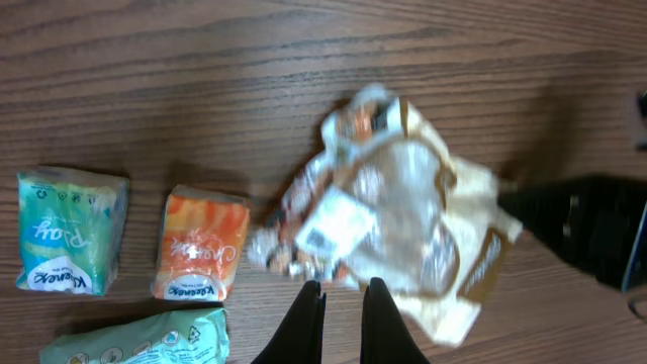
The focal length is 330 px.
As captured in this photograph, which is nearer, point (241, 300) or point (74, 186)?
point (74, 186)

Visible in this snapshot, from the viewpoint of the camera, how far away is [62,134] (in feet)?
0.672

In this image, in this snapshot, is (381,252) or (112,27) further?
(381,252)

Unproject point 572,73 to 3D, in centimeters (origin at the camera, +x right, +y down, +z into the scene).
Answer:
(21.3, -9.4, 28.0)

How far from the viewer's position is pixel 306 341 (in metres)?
0.063

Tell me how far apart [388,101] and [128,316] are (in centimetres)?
25.0

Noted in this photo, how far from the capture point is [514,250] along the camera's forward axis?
314 millimetres

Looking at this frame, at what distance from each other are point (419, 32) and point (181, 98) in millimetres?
175

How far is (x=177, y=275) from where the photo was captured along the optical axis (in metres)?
0.214

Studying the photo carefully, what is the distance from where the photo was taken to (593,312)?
36.4 centimetres

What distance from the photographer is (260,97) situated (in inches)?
8.92

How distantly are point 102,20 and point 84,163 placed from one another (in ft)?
0.293

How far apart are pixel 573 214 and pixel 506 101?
10.4cm

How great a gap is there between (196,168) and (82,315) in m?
0.138

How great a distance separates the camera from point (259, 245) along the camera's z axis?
24.2 cm

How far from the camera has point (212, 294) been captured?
226 mm

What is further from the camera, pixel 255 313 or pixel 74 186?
pixel 255 313

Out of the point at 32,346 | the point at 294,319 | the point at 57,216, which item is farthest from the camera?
the point at 32,346

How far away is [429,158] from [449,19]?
105 mm

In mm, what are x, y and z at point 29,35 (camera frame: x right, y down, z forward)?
(-172, -85, 189)

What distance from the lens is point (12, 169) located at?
0.203m

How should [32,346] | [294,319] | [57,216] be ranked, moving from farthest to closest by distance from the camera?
[32,346] > [57,216] > [294,319]

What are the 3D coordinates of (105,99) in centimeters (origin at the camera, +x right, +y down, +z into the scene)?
(-13.9, -5.2, 20.6)
